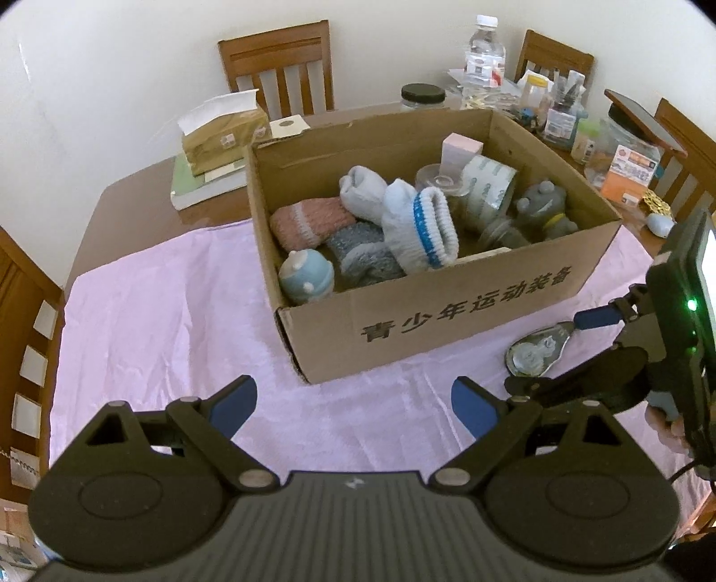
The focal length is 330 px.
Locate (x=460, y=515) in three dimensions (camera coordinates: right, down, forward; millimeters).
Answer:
(18, 37, 47)

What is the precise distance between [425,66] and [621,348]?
139.1 centimetres

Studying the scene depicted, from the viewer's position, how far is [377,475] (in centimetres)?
6.0

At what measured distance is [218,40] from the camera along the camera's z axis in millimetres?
827

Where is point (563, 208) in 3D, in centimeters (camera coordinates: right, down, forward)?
(19.5, -8.6, 25.9)

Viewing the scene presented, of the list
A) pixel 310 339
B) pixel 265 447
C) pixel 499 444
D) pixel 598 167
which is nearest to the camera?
pixel 499 444

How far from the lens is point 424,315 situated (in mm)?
224

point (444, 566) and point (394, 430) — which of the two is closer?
point (444, 566)

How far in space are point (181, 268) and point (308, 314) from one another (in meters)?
0.241

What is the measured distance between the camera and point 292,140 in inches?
12.30

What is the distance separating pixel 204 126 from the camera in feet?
1.337

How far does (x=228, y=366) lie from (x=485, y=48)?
1.763ft

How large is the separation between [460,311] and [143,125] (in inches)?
52.31

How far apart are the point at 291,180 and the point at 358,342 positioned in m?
0.214

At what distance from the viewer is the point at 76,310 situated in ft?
1.054

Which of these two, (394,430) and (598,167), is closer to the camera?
(394,430)

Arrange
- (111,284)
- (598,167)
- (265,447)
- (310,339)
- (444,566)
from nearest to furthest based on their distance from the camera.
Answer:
(444,566) < (310,339) < (265,447) < (111,284) < (598,167)

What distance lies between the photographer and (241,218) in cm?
39.7

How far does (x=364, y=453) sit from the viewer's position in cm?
22.8

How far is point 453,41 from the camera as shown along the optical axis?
1.040 meters

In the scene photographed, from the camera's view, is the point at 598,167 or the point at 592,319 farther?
the point at 598,167

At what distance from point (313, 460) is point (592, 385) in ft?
0.648

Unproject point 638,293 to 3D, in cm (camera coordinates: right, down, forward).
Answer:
(23.8, -0.7, 20.4)
